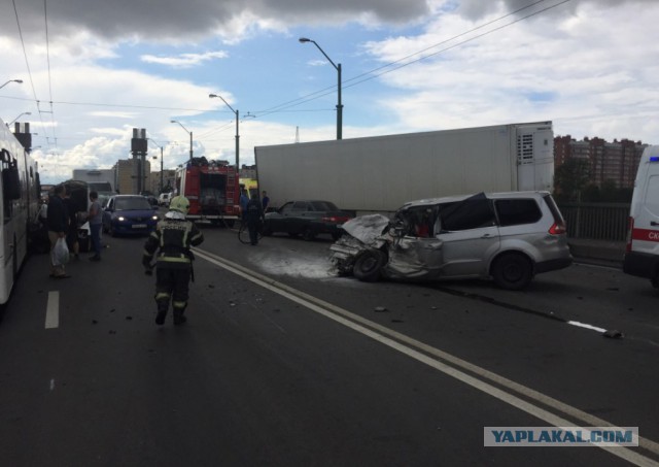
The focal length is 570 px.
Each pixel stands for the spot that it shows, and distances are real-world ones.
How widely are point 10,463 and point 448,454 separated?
2.81 metres

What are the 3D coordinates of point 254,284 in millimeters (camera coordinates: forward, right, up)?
(10703, -1414, -955)

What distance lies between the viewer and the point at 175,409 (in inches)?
176

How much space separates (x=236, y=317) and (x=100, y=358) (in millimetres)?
2264

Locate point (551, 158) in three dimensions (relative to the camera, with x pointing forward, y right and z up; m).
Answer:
(16.22, 6.37, 2.16)

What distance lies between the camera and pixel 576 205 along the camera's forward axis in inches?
752

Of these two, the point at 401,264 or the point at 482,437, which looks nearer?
the point at 482,437

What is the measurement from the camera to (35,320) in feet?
25.4

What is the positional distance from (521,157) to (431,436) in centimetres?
1383

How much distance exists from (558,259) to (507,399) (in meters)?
5.83

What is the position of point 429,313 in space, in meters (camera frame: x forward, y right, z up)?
(8.20, 1.46, -1.17)

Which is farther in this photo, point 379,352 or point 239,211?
point 239,211

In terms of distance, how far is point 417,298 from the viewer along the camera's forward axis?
9.48 m

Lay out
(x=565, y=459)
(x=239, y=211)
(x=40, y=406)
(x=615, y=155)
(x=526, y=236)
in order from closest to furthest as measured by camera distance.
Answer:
1. (x=565, y=459)
2. (x=40, y=406)
3. (x=526, y=236)
4. (x=239, y=211)
5. (x=615, y=155)

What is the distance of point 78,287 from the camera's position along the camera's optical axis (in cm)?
1040

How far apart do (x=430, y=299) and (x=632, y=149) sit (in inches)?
2165

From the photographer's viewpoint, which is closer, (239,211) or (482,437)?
(482,437)

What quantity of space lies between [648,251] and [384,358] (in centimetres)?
573

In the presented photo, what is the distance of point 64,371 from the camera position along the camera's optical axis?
5.46 metres

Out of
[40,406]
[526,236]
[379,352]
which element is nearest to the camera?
[40,406]

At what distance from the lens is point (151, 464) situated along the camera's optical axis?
357 cm

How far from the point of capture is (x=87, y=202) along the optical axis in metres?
16.7

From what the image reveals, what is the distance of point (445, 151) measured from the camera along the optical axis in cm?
1866
